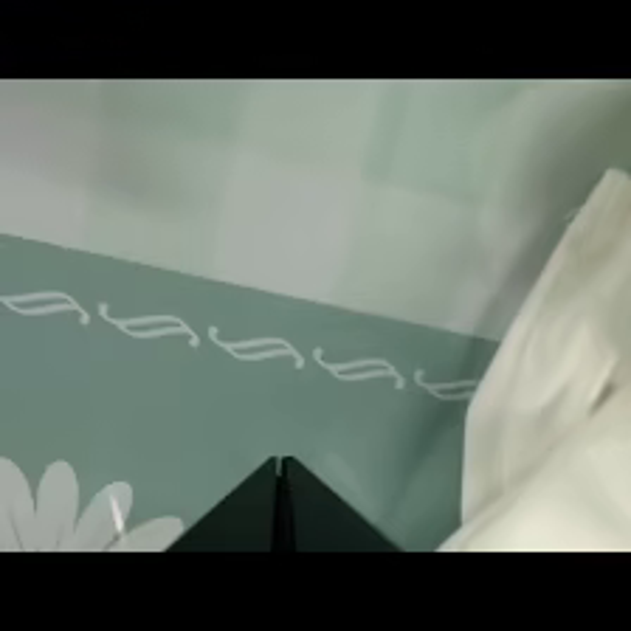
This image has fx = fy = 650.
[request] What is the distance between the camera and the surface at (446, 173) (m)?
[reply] Depth: 0.205 meters.
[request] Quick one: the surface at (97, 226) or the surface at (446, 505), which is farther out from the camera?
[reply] The surface at (446, 505) is farther.
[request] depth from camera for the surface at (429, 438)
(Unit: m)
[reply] It's 0.240 meters away.
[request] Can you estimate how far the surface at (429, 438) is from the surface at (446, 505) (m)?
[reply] About 0.031 meters, straight-line.
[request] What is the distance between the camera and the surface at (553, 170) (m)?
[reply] Roughly 0.207 meters.
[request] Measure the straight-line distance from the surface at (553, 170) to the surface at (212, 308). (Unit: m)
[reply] It's about 0.119 meters.
